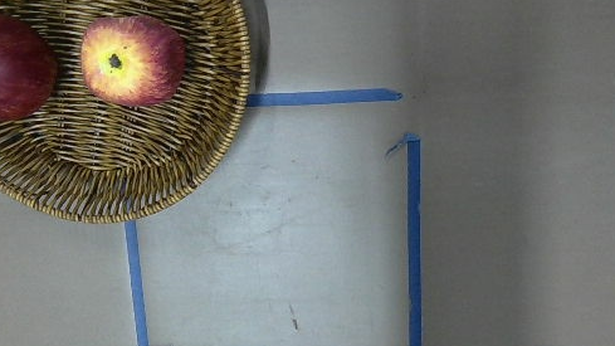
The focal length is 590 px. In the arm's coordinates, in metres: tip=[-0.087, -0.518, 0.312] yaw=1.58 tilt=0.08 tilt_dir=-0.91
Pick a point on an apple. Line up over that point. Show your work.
Apple: pixel (132, 54)
Going straight down, the gripper lands at: (349, 121)
Gap right in the picture ≈ -0.145 m
Gap up in the picture ≈ 0.057 m
Picture right, in the arm's axes = (cos(yaw), sin(yaw)) = (cos(1.58), sin(1.58)) = (-0.009, 1.000)
Picture up, in the arm's axes = (-sin(yaw), cos(yaw)) = (-1.000, -0.009)
Move = gap right · picture right + gap up · picture up = -0.145 · (-0.009, 1.000) + 0.057 · (-1.000, -0.009) = (-0.056, -0.146) m
New position = tip + move = (-0.087, -0.518) + (-0.056, -0.146) = (-0.143, -0.664) m
Length of the move = √((-0.056)² + (-0.146)²) = 0.156 m
Lined up before the move (within 0.02 m)? 0.156 ≥ 0.02, so no
